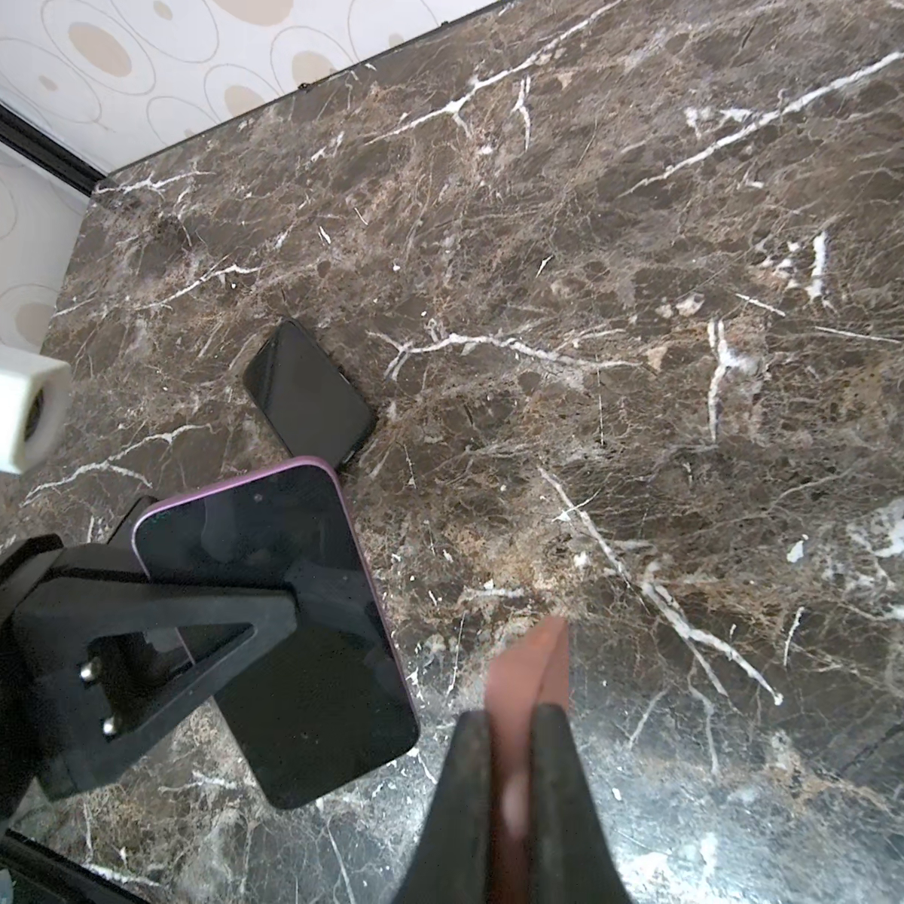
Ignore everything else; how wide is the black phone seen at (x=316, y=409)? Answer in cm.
roughly 7.6 centimeters
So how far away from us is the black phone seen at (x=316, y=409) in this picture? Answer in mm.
roughly 416 millimeters
